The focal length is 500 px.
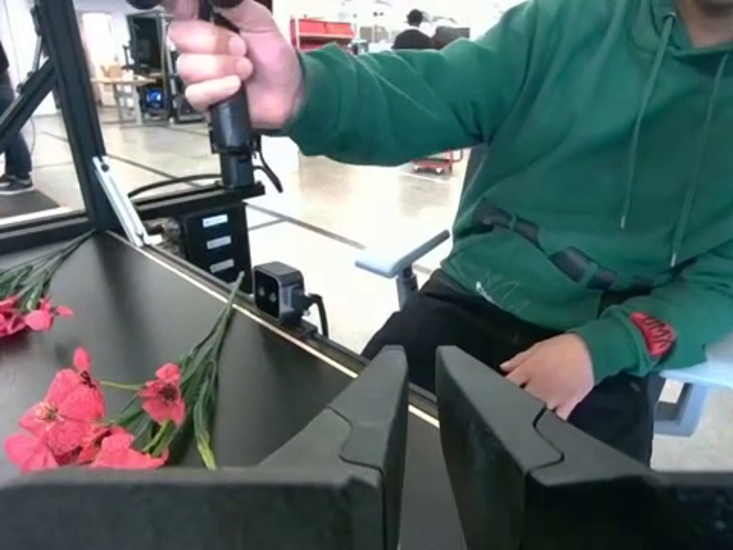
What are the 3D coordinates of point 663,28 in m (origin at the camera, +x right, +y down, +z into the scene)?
(0.282, -0.234, 0.461)

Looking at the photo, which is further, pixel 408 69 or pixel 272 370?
pixel 408 69

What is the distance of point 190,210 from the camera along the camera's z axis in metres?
0.840

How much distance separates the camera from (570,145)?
1.732 ft

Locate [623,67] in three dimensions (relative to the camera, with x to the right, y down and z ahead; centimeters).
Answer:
(26.0, -20.9, 49.3)

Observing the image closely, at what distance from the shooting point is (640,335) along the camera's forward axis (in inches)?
18.48

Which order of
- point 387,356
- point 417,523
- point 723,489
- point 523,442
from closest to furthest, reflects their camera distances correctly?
1. point 723,489
2. point 523,442
3. point 387,356
4. point 417,523

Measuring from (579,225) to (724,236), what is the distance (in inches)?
5.38

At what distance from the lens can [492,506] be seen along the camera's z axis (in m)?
0.069

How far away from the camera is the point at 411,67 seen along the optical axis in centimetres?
51.1

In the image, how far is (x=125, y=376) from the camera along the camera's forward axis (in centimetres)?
39.7

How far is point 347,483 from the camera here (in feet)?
0.114

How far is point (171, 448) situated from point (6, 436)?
11.6 cm

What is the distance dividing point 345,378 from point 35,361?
0.860ft

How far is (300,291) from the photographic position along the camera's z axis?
0.460 meters

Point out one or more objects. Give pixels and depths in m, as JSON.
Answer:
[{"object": "dark handle", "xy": [232, 129], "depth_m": 0.340}, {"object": "green hoodie", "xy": [617, 182], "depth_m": 0.515}]

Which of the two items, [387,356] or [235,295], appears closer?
[387,356]

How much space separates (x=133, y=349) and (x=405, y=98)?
13.68 inches
